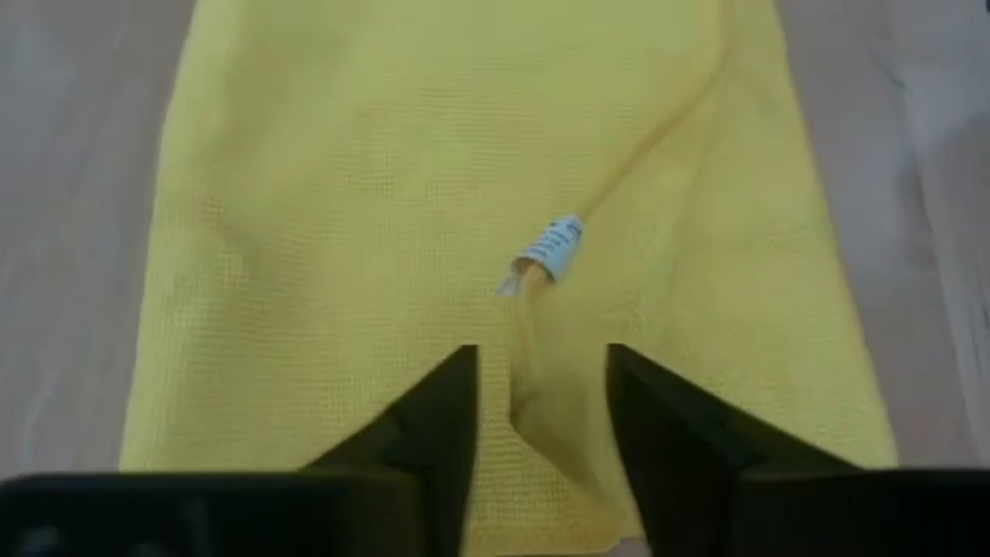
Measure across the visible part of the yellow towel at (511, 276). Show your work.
Physical size ~ 20.0 cm
Endpoints: (147, 276), (840, 276)
Apparent size = 840 - 147 = 693 px
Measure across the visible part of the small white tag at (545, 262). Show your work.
Physical size ~ 1.3 cm
Endpoints: (529, 246), (560, 277)
Apparent size = sqrt((560 - 529)**2 + (277 - 246)**2) = 44 px
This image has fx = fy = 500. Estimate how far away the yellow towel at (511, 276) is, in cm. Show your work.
Distance = focal length * physical size / apparent size = 500 * 20.0 / 693 = 14.4 cm
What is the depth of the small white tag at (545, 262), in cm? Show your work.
Distance = focal length * physical size / apparent size = 500 * 1.3 / 44 = 14.8 cm
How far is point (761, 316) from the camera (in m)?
0.15
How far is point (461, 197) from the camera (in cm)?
15.0
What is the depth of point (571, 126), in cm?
16.1
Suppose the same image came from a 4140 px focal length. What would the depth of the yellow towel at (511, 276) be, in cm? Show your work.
Distance = focal length * physical size / apparent size = 4140 * 20.0 / 693 = 119.5 cm
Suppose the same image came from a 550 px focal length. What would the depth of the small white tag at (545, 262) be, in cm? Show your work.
Distance = focal length * physical size / apparent size = 550 * 1.3 / 44 = 16.2 cm
